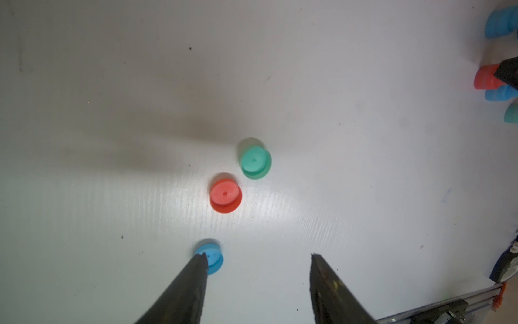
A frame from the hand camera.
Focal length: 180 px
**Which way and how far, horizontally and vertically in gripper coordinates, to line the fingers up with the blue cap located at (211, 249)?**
1.6 inches to the left; 1.8 inches down.

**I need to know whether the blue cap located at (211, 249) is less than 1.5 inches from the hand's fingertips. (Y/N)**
N.

